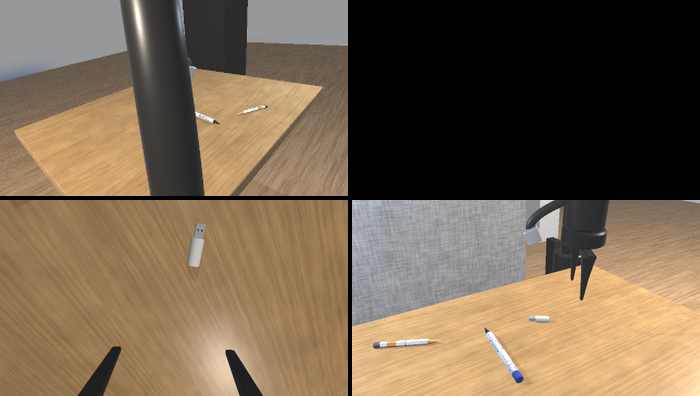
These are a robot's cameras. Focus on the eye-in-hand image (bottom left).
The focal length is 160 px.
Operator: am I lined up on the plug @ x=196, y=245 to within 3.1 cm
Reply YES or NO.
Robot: NO
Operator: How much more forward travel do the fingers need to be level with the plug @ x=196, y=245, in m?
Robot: approx. 0.068 m
